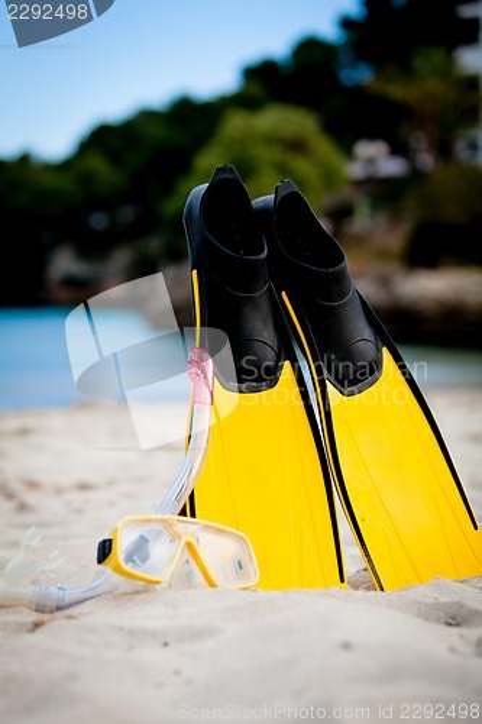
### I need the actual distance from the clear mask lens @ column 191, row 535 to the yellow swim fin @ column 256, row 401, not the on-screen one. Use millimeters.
About 216 mm.

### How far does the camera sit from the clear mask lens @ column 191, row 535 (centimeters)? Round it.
About 110 cm.

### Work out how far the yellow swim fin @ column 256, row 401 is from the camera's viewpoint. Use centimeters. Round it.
About 126 cm.

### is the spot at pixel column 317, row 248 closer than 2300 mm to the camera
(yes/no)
Yes.

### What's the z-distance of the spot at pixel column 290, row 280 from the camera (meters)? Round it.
About 1.28 m.

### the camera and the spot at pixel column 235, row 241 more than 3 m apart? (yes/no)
No.

